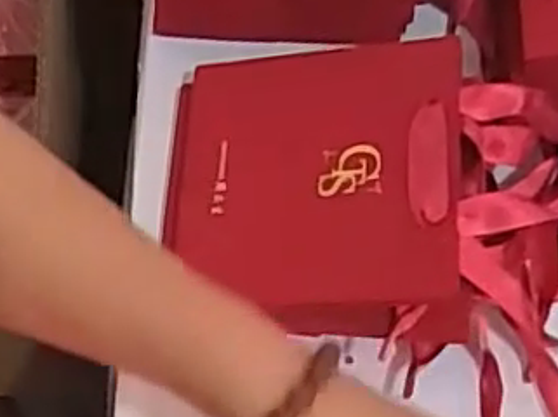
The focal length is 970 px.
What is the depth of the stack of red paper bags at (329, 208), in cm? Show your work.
Edges: (312, 52), (312, 334)
Actual span ≈ 13.7 cm
Apparent span = 334 − 52 = 282 px
Depth = focal length × actual span ÷ apparent span = 970 × 13.7 ÷ 282 = 47.1 cm
